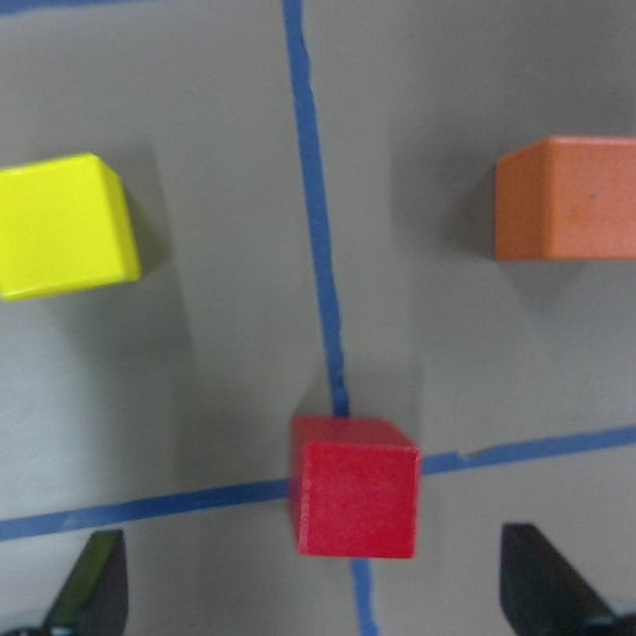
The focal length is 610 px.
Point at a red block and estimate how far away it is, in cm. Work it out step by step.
Location: (355, 467)
Edge pixels: (350, 557), (358, 419)
Size in the image = √((358 - 350)² + (557 - 419)²) = 138 px
Actual size ≈ 6.1 cm
Depth = focal length · actual size / size in the image = 610 · 6.1 / 138 = 27.0 cm
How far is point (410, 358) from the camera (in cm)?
29.9
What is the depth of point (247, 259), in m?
0.290
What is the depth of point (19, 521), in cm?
29.3
